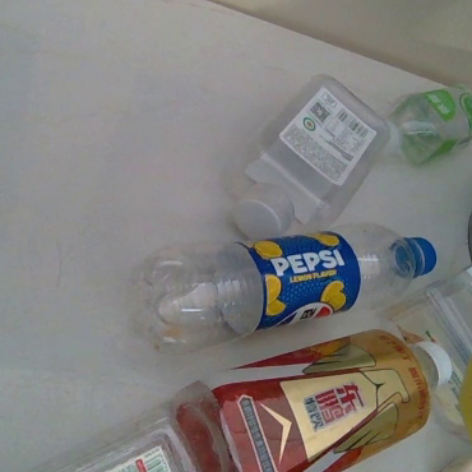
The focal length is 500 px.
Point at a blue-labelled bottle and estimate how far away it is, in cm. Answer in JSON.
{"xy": [204, 295], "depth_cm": 28.0}
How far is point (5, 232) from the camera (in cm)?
31.1
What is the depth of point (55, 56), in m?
0.400
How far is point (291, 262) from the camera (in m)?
0.306
